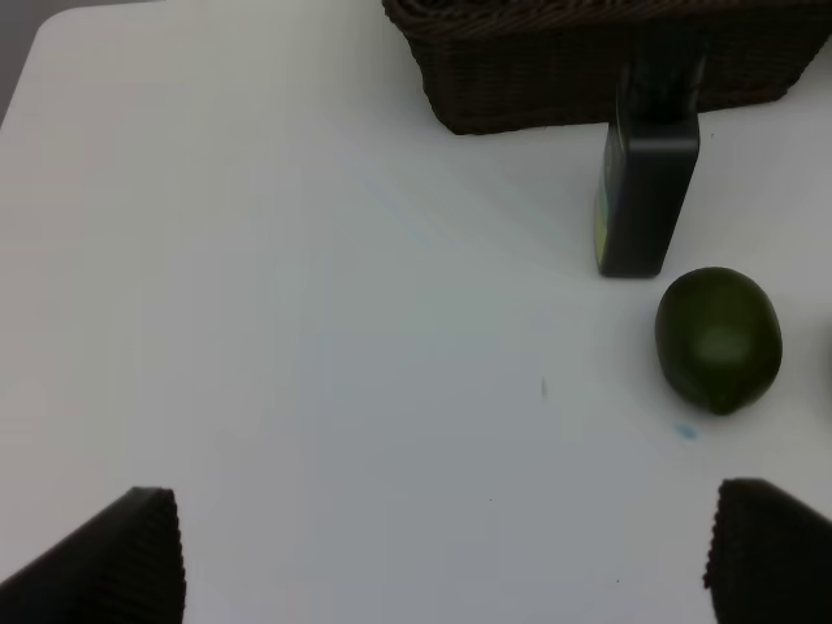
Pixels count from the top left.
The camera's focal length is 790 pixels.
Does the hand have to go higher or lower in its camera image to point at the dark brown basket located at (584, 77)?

Up.

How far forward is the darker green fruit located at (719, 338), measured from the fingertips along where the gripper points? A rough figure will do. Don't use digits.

Two hundred thirty-two millimetres.

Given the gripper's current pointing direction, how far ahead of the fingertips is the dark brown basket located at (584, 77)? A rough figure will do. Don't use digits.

Three hundred ninety-two millimetres.

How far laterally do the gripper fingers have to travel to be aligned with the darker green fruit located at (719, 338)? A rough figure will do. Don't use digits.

One hundred thirty-five millimetres right.

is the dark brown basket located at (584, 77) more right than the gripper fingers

Yes.

